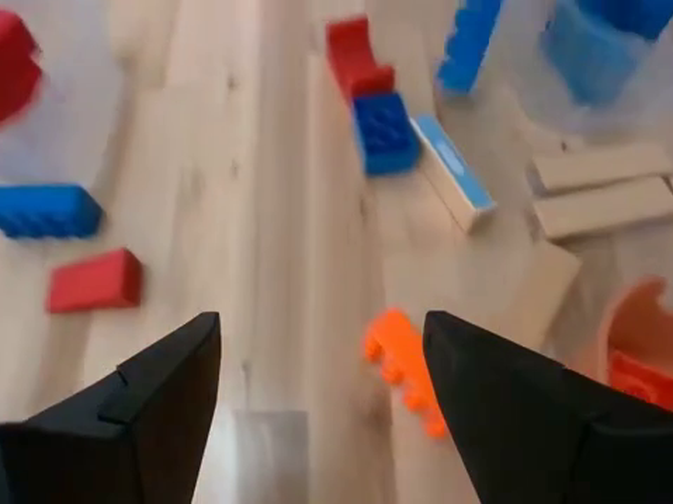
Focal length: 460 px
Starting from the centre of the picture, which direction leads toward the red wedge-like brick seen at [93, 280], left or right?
left

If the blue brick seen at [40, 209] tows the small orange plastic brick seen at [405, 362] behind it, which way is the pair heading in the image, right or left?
left

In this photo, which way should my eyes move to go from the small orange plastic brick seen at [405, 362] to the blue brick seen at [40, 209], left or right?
left

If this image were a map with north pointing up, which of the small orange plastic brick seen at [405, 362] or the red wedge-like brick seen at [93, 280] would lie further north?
the red wedge-like brick

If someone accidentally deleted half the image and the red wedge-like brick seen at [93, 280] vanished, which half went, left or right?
left

